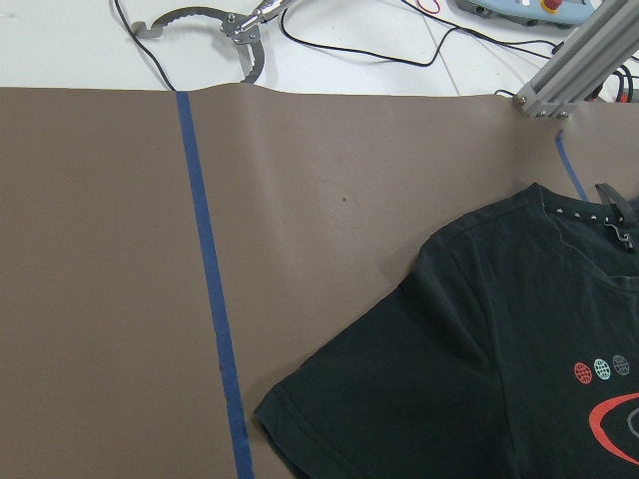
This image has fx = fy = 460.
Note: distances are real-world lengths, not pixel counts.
(1) How far apart, point to point, are point (173,203) and point (624,345)? Roughly is fine. Tell me briefly.
Solution: Straight-line distance, point (173,203) to point (624,345): 0.40 metres.
(2) Quick one: depth of point (219,261)? Roughly is fine. Answer in a sentence.
Solution: The estimated depth of point (219,261) from the camera is 0.34 metres.
(3) In this picture, how far from the camera is point (66,301)? Roughly is fine. Tell me briefly.
Solution: From the lens, point (66,301) is about 0.30 metres away.
(4) I'd like the distance from the camera to point (173,203). Roughly is fine. Tell me briefly.
Solution: Point (173,203) has a depth from the camera of 0.35 metres.
(5) Give me the depth of point (336,446). Roughly is fine. Tell me briefly.
Solution: Along the camera's viewing axis, point (336,446) is 0.31 metres out.
(6) How far into the scene is point (146,15), counting from the camera? Roughly is fine. Answer in a sentence.
Solution: From the viewpoint of this photo, point (146,15) is 0.56 metres away.
(7) Give the depth of point (624,345) relative to the camera. Roughly is fine. Tell me briefly.
Solution: The depth of point (624,345) is 0.41 metres.
(8) What is the distance between the camera and point (565,186)? Roughly is fine. Tell me briefly.
Solution: Point (565,186) has a depth from the camera of 0.50 metres.
